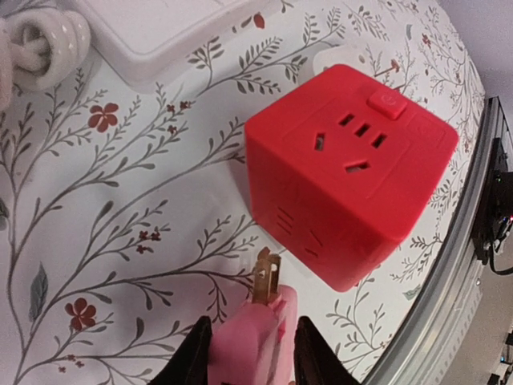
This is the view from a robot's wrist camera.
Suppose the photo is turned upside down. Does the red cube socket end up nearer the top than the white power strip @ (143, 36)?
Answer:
yes
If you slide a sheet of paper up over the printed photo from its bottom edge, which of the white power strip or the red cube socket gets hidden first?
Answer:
the red cube socket
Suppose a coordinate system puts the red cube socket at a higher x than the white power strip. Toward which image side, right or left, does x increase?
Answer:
right
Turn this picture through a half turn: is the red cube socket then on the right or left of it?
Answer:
left
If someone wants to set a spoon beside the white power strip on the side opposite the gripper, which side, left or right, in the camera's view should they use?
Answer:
left
